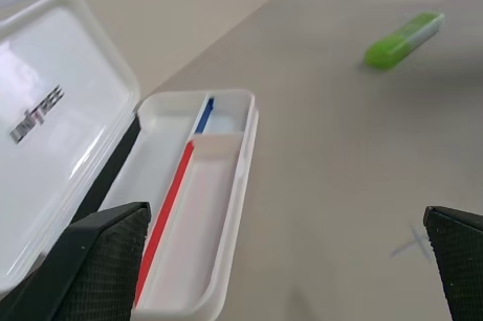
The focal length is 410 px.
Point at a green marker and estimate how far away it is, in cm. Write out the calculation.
Pixel: (394, 47)
Edge pixels: (399, 29), (412, 50)
Size in the image = √((412 − 399)² + (50 − 29)²) = 25 px
Actual size ≈ 2.2 cm
Depth = focal length × actual size / size in the image = 410 × 2.2 / 25 = 36.1 cm
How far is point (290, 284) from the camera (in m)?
0.174
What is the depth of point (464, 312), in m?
0.084
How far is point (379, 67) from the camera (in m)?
0.343
